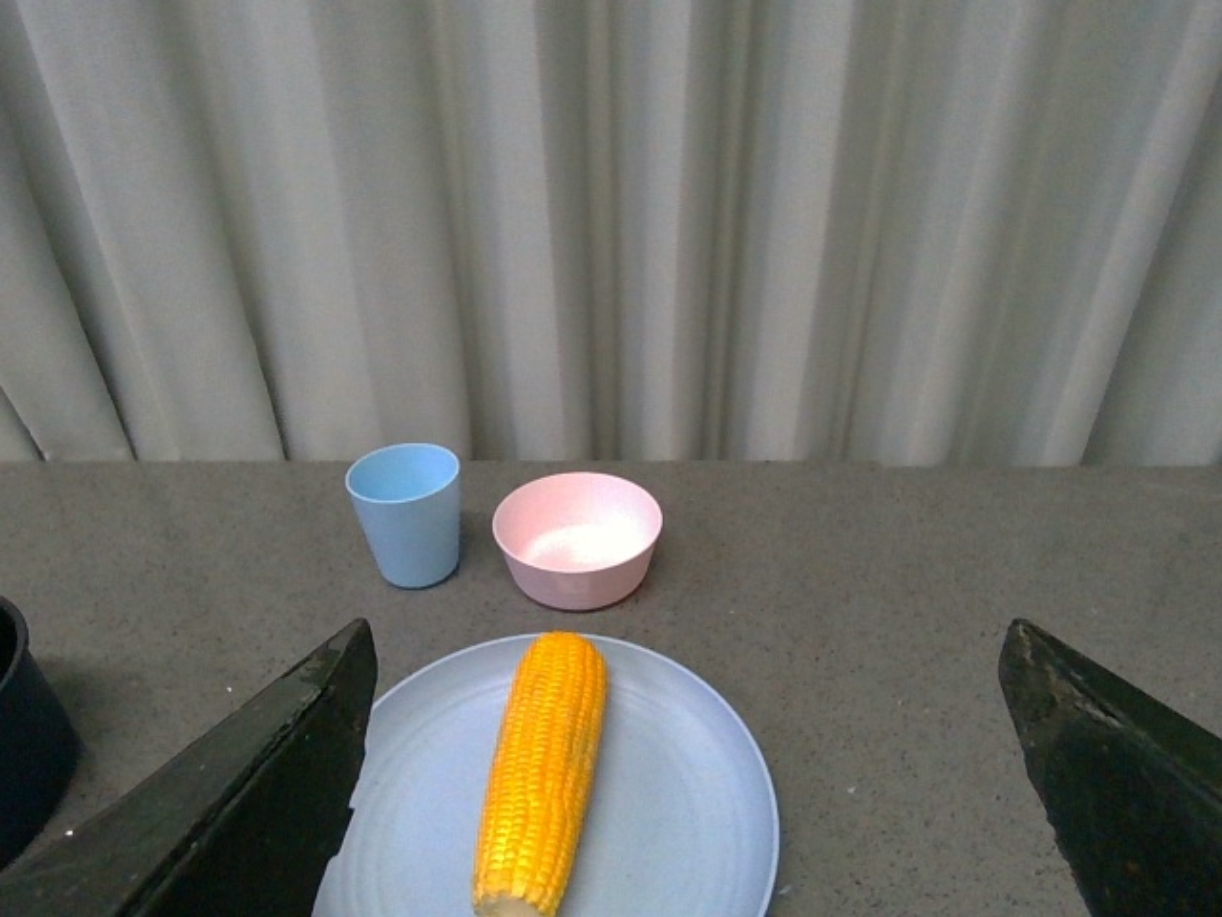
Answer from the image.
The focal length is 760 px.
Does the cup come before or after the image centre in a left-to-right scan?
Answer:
before
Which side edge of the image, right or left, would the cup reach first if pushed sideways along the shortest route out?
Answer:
left
